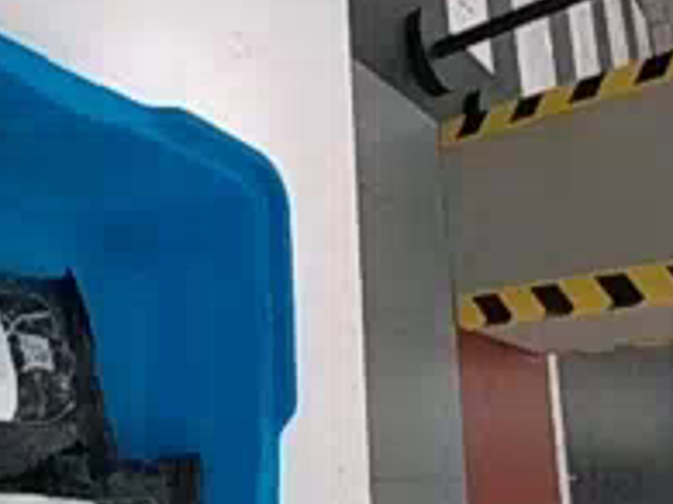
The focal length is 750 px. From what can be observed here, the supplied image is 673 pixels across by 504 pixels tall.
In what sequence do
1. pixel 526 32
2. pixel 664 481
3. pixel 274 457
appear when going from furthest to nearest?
pixel 664 481 > pixel 526 32 > pixel 274 457

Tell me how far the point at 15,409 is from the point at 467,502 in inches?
87.97

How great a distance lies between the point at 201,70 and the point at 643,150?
2072 millimetres

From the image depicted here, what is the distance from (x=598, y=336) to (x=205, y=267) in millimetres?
2515

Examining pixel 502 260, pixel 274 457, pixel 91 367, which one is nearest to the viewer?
pixel 91 367

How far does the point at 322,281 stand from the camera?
19.89 inches

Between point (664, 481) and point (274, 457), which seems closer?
point (274, 457)

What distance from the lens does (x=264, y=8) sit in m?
0.514

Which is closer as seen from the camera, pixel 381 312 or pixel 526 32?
pixel 381 312

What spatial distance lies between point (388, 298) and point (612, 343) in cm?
109.0

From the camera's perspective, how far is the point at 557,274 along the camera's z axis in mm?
2321

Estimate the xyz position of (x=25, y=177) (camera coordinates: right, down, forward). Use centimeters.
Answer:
(-12.9, -3.1, 29.8)

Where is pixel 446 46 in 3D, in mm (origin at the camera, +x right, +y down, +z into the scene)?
(370, -710, 2687)

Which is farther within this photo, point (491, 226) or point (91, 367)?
point (491, 226)

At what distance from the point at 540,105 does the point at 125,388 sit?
2.342 m

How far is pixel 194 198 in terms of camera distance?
0.342m

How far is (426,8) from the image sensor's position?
2800 millimetres

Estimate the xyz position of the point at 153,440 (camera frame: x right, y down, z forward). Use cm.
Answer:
(-8.4, 8.6, 33.1)

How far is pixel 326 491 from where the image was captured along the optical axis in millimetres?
458

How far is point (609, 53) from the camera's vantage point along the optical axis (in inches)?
208.87

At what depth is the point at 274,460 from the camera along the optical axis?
0.322 m

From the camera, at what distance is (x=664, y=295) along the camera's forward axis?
217.7cm

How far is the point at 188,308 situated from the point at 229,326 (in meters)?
0.023
